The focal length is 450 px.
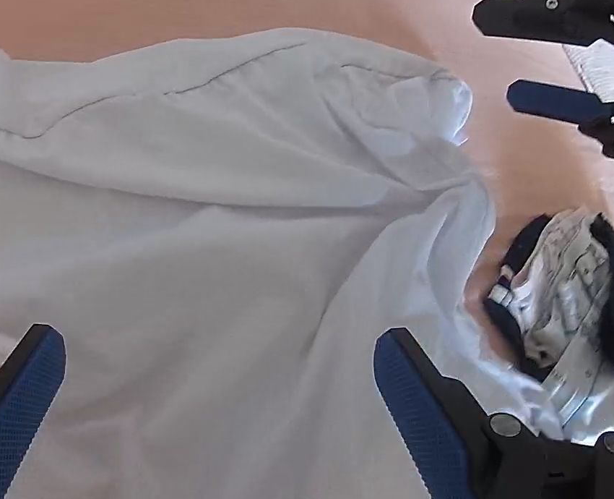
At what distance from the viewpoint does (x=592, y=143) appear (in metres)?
0.452

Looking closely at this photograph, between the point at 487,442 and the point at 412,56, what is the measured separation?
12.01 inches

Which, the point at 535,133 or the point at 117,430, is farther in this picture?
the point at 535,133

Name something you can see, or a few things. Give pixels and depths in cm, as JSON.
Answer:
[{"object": "white garment", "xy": [196, 235], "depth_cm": 20.4}]

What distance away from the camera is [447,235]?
0.258 m

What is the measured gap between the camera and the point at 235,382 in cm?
19.3

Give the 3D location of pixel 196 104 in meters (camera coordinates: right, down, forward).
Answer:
(-0.057, -0.077, 0.223)

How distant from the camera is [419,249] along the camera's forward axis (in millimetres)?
243

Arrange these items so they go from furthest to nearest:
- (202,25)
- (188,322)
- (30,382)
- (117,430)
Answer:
(202,25)
(188,322)
(117,430)
(30,382)

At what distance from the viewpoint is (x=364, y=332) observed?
0.723ft

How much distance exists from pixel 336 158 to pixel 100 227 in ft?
0.432

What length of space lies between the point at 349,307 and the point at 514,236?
0.179 m

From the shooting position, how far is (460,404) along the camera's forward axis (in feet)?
0.273

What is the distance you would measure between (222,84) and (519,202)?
25.2 cm

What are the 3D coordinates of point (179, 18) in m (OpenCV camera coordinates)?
(-0.076, -0.145, 0.244)

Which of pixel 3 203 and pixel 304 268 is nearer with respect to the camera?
pixel 3 203

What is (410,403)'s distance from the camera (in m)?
0.096

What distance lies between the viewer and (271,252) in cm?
21.6
